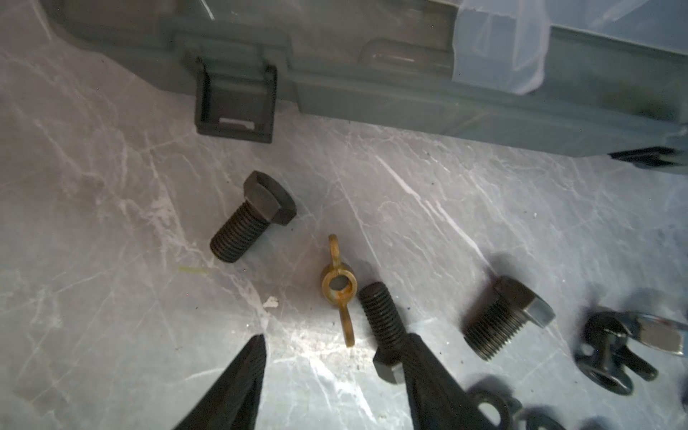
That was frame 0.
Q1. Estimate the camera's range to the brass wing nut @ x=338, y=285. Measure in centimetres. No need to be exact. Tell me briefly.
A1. Somewhere near 13cm.

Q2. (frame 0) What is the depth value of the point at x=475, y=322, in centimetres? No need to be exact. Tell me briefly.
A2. Approximately 13cm.

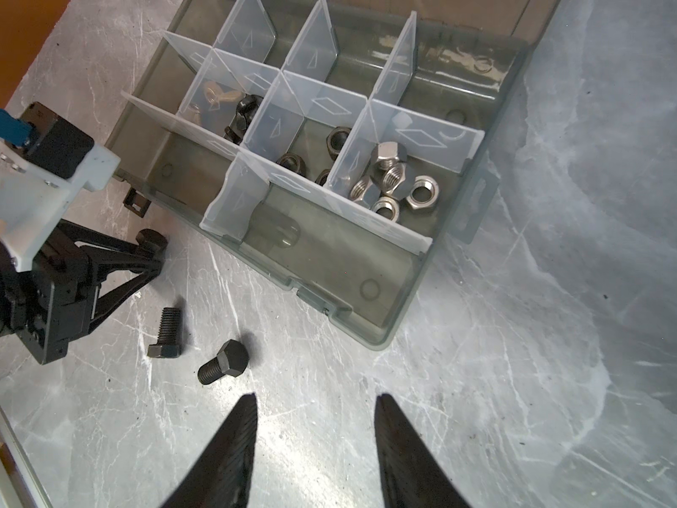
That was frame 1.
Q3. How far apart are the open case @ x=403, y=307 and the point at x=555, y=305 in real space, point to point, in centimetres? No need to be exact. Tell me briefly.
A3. Around 11cm, point to point.

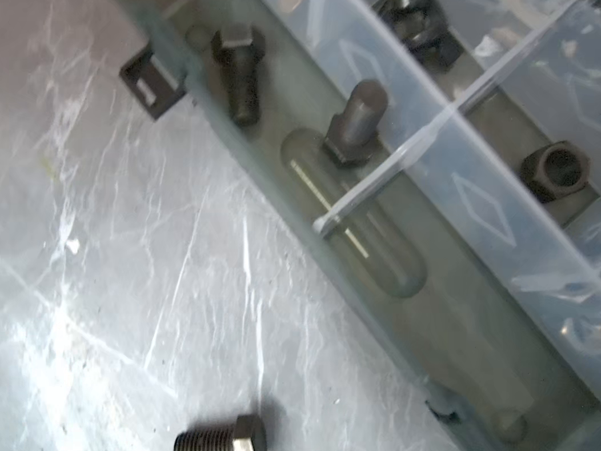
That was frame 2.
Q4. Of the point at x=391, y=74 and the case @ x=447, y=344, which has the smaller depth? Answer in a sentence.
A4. The point at x=391, y=74 sits closer.

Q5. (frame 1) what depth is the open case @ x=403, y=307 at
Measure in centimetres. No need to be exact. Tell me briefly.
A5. About 17cm.

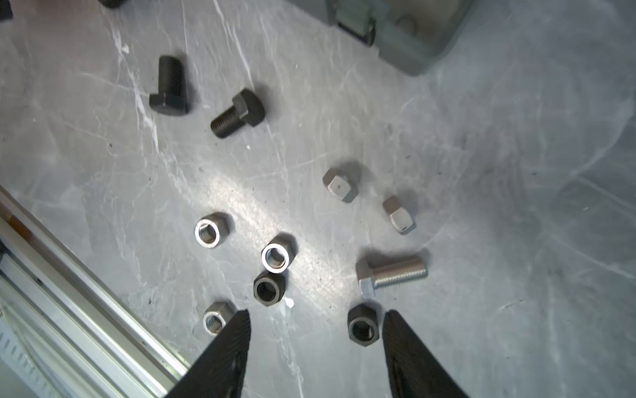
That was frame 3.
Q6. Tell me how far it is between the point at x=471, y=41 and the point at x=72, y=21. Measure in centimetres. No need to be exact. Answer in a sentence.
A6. It's about 33cm.

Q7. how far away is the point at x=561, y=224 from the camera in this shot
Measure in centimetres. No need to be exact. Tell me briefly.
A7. 16cm, roughly.

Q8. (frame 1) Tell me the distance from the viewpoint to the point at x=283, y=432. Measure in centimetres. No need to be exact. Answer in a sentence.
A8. I'd estimate 22cm.

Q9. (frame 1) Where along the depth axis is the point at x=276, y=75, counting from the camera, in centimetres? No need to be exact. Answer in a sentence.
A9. It's 21cm away.

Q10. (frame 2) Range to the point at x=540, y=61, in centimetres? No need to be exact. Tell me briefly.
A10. Looks like 18cm.

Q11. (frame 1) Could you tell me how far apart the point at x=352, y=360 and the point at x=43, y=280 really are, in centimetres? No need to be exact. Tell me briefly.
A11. About 21cm, straight-line.

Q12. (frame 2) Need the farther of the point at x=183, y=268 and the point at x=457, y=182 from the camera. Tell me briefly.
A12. Looks like the point at x=183, y=268.

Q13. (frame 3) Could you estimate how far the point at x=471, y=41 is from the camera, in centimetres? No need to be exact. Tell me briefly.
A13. Roughly 15cm from the viewpoint.

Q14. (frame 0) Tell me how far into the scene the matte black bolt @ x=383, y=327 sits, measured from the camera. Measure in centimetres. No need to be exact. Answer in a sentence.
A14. It's about 12cm away.

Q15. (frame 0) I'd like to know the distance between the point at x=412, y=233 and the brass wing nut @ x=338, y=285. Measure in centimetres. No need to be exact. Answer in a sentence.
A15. It comes to 5cm.

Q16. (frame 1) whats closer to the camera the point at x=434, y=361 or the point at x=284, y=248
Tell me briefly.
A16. The point at x=434, y=361, it seems.

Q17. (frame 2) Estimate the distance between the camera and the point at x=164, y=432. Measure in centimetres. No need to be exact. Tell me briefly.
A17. Roughly 18cm.

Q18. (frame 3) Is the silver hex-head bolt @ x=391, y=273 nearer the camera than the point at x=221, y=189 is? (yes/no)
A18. Yes

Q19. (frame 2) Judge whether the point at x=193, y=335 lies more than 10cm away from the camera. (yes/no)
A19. Yes

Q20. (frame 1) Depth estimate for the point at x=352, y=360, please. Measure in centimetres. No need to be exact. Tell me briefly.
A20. About 22cm.

